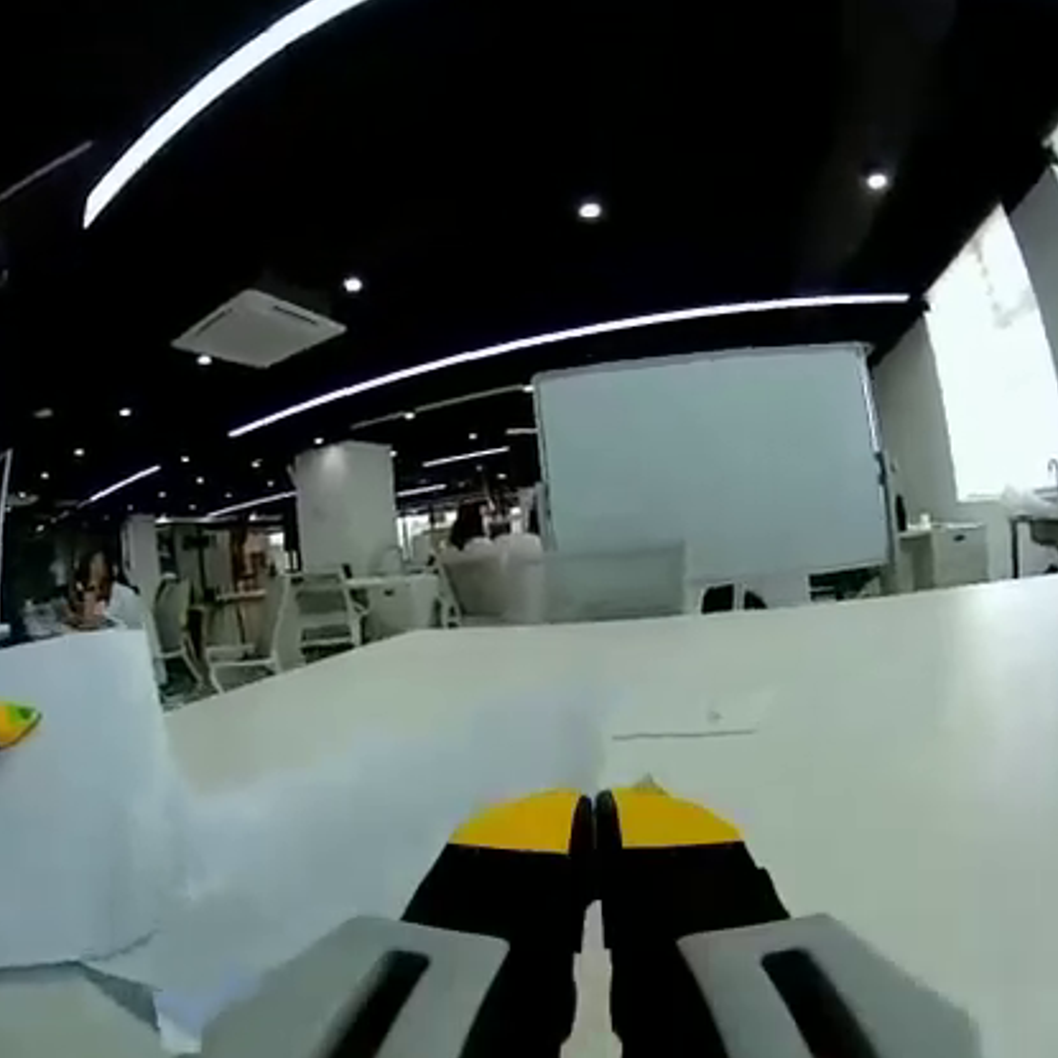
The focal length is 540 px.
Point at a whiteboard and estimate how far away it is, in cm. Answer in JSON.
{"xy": [707, 465], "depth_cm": 132.6}
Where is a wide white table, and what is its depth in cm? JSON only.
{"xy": [1000, 799], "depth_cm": 22.8}
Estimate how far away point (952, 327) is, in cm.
327.7
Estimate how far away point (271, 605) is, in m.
2.257
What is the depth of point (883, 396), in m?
5.177
